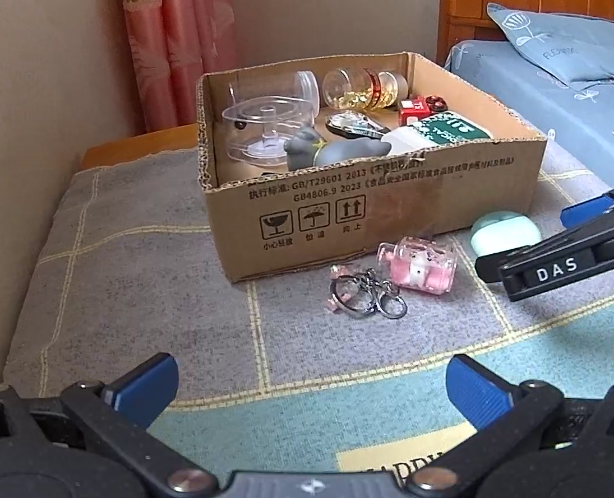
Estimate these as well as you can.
Input: Estimate the real-world distance between the spot at (98, 305) and the spot at (93, 217).
A) 4.5 inches
B) 1.7 inches
C) 7.5 inches
D) 2.7 inches
Output: A) 4.5 inches
Input: Estimate the real-world distance between the spot at (398, 205) and the spot at (366, 12).
A) 95.5 inches
B) 50.9 inches
Output: B) 50.9 inches
Input: Estimate the real-world distance between the spot at (1, 344) and the spot at (503, 422).
A) 21.7 inches
B) 7.5 inches
C) 12.7 inches
D) 36.9 inches
Output: C) 12.7 inches
